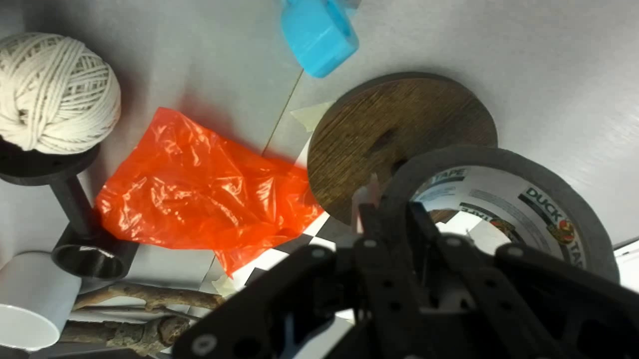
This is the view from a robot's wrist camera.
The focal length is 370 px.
Locate the yarn ball in 3D relative to the camera. Output x, y, z in metres, where the axes are x right, y up, z backward.
[-0.157, 0.051, -0.219]

